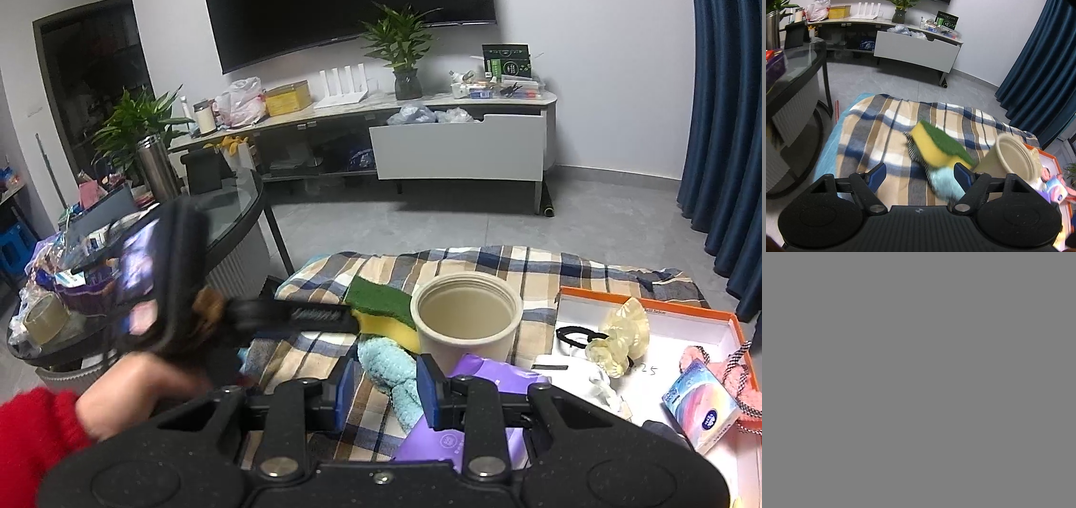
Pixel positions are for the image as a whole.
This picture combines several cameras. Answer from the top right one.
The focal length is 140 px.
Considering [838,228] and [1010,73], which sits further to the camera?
[1010,73]

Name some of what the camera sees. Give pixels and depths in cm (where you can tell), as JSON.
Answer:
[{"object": "glass table", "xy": [791, 68]}, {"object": "beige cup", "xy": [1012, 157], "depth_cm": 20.3}, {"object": "plaid blanket", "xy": [882, 132], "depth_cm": 25.6}, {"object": "light-blue fluffy sock", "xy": [944, 180], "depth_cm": 19.2}]

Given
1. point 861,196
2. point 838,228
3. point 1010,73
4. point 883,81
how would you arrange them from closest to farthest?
point 838,228, point 861,196, point 883,81, point 1010,73

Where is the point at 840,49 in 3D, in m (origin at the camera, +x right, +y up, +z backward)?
(-0.708, 0.729, -0.979)

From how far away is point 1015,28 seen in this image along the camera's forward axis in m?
1.020

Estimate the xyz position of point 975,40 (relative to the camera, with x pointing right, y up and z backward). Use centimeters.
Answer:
(58.0, 97.9, -123.3)

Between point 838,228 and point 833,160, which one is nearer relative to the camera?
point 838,228

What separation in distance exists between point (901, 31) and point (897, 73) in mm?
438

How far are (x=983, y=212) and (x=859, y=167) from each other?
0.181 metres

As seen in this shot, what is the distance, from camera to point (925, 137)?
0.198 m

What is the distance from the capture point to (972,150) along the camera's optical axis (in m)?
0.303

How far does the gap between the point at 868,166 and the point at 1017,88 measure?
1.541 meters

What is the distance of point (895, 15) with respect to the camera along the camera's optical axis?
0.896 meters

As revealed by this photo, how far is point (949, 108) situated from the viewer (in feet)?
1.184

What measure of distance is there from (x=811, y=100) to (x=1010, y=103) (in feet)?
5.446

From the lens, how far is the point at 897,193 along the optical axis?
19.5 centimetres

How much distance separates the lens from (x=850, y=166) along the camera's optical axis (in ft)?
0.573

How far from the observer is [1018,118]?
3.694ft
